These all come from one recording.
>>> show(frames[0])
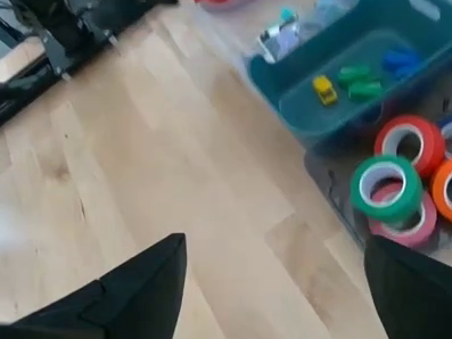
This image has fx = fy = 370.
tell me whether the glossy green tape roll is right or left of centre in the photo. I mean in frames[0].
right

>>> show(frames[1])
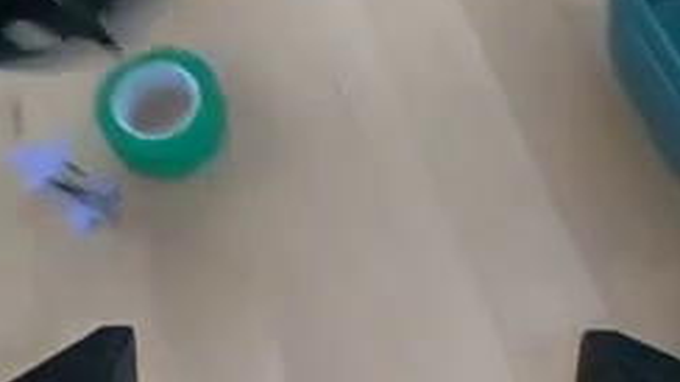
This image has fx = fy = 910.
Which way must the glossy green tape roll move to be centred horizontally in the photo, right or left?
right

